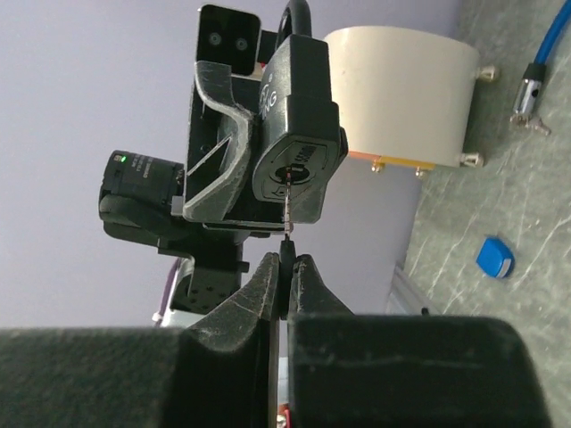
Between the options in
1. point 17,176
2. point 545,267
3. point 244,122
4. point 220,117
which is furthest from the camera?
point 17,176

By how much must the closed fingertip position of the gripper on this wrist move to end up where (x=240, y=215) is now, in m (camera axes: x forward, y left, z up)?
(0.067, 0.028, 0.017)

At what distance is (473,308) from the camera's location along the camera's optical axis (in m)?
0.560

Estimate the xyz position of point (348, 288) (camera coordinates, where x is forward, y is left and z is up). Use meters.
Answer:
(0.838, -0.138, -0.162)

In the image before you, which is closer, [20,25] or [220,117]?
[220,117]

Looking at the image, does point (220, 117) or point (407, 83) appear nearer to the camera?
point (220, 117)

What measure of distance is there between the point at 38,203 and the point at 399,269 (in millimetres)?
710

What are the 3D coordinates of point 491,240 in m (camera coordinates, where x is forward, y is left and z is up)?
(0.502, -0.276, -0.035)

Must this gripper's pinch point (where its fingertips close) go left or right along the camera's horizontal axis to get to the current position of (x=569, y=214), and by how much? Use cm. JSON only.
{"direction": "right", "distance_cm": 30.8}

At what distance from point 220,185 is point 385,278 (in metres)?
0.723

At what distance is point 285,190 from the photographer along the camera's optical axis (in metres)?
0.166

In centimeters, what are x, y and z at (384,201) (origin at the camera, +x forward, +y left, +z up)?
(77.2, -20.0, 2.6)

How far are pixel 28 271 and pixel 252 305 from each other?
82.6 cm

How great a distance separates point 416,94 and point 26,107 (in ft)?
2.094

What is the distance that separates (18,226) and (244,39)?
670 millimetres

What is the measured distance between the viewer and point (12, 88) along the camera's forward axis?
0.668 m

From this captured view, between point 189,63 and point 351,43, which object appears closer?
point 351,43

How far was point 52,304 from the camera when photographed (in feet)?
2.560

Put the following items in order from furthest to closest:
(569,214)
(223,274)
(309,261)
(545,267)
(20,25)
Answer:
1. (20,25)
2. (545,267)
3. (569,214)
4. (223,274)
5. (309,261)

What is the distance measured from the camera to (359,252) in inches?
31.92

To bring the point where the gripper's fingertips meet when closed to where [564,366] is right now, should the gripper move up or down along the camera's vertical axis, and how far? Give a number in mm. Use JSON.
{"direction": "down", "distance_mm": 145}

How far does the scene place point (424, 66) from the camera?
494 mm

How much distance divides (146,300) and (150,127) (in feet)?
1.123

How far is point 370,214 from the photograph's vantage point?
781 mm

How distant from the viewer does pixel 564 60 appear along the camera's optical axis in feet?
1.401

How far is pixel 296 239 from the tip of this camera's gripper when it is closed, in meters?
0.643

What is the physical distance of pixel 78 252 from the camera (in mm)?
756
